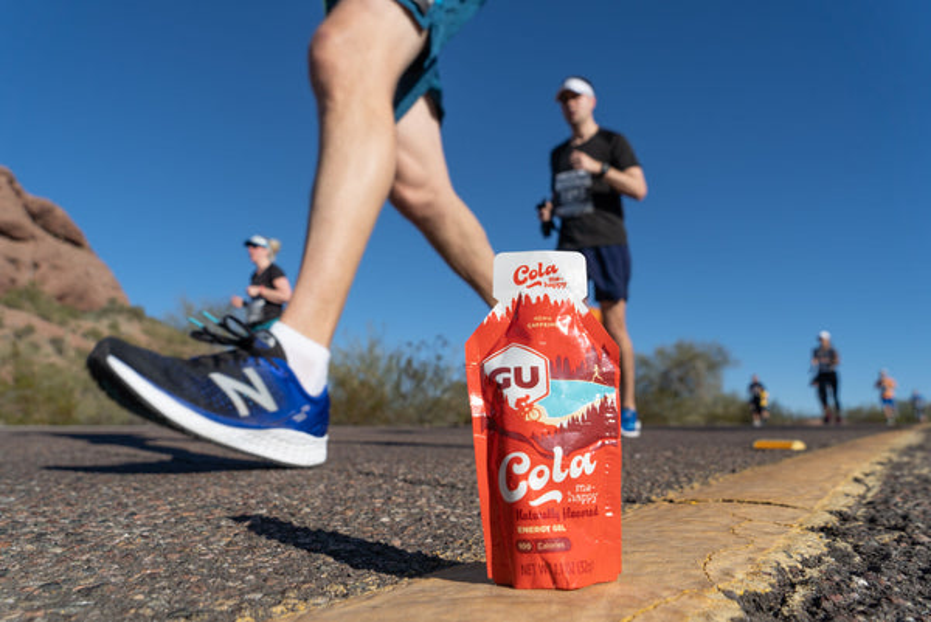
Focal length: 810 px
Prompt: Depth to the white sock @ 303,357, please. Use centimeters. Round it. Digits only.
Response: 94

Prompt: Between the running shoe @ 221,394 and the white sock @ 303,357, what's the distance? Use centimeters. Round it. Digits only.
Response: 10

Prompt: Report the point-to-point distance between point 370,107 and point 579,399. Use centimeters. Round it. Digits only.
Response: 54

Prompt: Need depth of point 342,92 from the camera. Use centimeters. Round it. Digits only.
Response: 95

